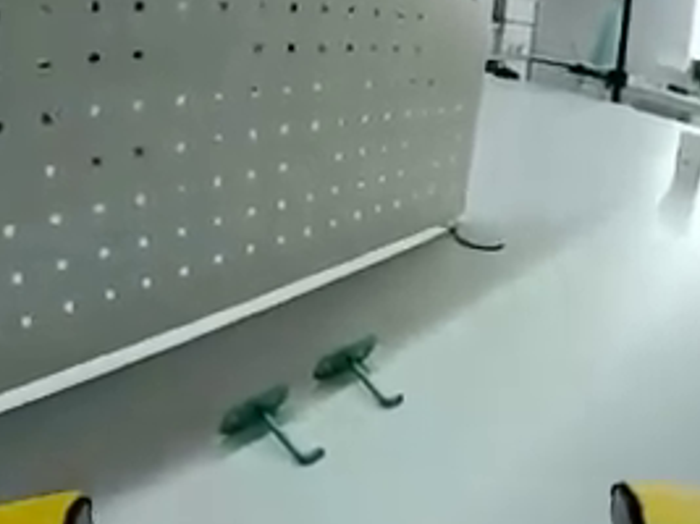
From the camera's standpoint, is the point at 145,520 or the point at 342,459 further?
the point at 342,459

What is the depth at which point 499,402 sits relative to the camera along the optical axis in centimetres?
31.8

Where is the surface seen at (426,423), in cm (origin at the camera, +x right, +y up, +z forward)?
(4.2, -9.0, 29.9)

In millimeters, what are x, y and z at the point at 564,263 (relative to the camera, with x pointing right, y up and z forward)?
(208, -2, 510)

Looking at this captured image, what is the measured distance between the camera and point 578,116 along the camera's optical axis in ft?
4.470

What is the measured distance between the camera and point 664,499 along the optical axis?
0.089m

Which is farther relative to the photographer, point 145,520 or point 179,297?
point 179,297

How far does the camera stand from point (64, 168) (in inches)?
9.70

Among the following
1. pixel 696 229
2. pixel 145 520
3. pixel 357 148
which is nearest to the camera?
pixel 145 520

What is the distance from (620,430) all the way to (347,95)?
28.5 cm

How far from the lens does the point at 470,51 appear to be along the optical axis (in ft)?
1.541

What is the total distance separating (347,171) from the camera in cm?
40.6

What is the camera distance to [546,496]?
0.823 ft

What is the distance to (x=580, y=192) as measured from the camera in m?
0.729

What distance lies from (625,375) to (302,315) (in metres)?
0.232

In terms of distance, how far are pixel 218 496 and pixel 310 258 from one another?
0.210 m

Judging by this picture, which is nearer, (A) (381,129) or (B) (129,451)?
(B) (129,451)

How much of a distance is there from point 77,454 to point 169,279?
0.120 meters

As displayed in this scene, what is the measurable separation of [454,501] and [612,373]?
6.67 inches

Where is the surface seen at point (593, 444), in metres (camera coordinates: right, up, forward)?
(0.140, -0.106, 0.286)

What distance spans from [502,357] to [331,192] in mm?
169

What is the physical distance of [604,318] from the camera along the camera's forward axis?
1.371 feet

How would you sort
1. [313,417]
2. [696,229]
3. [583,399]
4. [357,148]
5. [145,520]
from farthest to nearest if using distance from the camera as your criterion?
[696,229] > [357,148] > [583,399] > [313,417] > [145,520]
